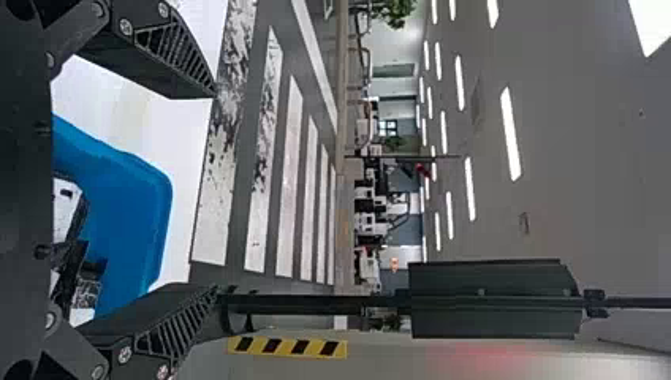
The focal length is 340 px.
Query: Between pixel (x=393, y=51) and pixel (x=146, y=108), which is further from where the shot was taken?
Result: Pixel (x=393, y=51)
Query: quick check: pixel (x=405, y=352) or pixel (x=269, y=184) closer to cam?
Result: Pixel (x=405, y=352)
Query: Compute the norm of the vector from pixel (x=568, y=197) to pixel (x=393, y=51). Give it in cm.
Result: Approximately 768 cm
Query: camera to pixel (x=236, y=211) distance pls
Give it in cm.
Result: Approximately 245 cm
Query: Which one's nearer, pixel (x=94, y=155) or pixel (x=568, y=197)?
Result: Pixel (x=94, y=155)
